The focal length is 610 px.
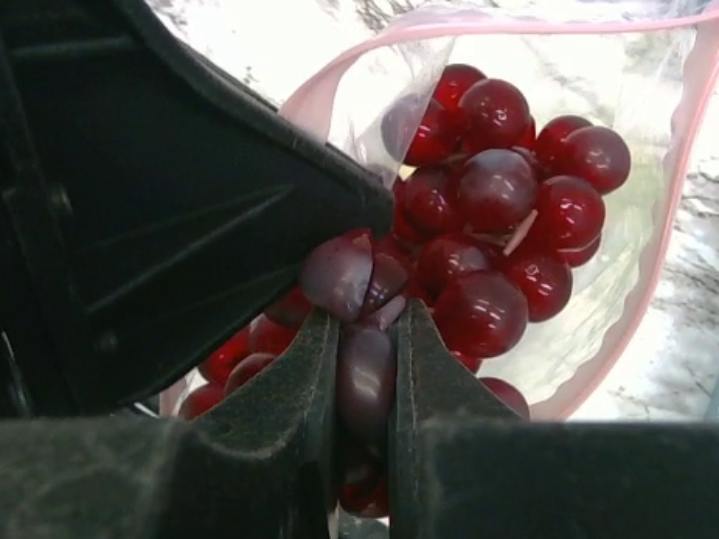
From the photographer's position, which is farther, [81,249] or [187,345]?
[187,345]

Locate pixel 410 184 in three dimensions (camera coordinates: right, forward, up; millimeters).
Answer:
(14, 167, 24)

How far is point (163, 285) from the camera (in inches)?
4.40

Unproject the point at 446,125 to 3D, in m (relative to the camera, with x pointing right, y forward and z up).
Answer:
(0.024, 0.164, 0.040)

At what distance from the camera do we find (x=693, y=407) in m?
0.40

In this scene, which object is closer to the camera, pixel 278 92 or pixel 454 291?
pixel 454 291

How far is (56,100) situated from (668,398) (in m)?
0.42

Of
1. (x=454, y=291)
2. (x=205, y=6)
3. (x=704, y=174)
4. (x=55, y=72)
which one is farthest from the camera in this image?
(x=205, y=6)

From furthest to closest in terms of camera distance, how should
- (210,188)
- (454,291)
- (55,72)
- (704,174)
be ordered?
1. (704,174)
2. (454,291)
3. (210,188)
4. (55,72)

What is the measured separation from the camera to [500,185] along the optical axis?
14.5 cm

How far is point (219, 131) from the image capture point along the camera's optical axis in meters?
0.10

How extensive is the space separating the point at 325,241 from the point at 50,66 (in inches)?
2.81

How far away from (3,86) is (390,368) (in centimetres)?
7.1

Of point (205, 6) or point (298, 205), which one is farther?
point (205, 6)

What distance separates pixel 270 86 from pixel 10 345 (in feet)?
1.27

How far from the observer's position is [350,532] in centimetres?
42.4

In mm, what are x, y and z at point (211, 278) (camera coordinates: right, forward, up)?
(-29, 122, -2)

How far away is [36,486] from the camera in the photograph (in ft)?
0.11

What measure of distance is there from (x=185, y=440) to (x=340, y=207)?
101 mm

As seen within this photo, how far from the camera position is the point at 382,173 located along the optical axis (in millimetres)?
152

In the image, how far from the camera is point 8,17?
72 millimetres

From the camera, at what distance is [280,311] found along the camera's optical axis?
0.15 metres
